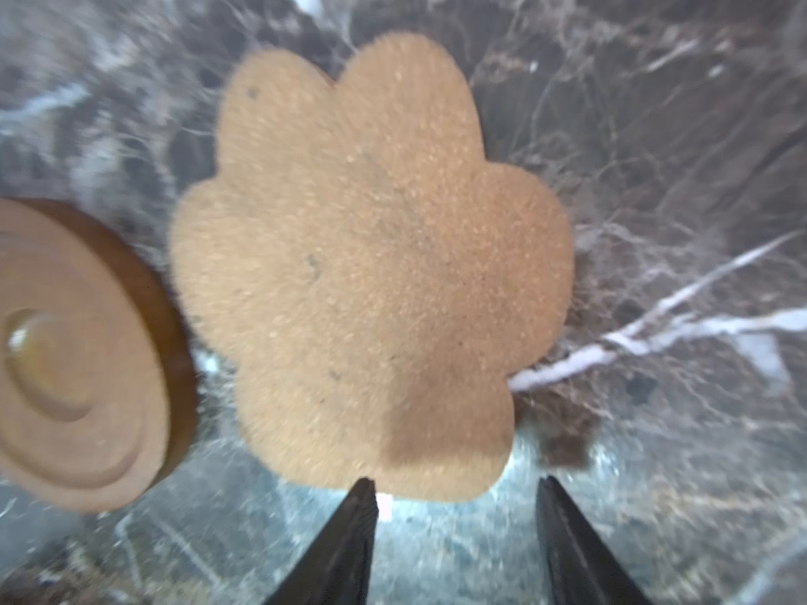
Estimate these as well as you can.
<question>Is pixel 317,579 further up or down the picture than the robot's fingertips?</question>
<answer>down</answer>
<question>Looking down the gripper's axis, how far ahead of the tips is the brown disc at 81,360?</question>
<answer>1.5 inches</answer>
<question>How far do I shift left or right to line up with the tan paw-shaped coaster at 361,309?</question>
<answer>1.0 inches left</answer>
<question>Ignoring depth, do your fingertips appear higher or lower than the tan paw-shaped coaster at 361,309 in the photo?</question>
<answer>lower</answer>
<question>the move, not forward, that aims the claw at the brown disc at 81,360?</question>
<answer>5.1 inches left, 0.7 inches up</answer>
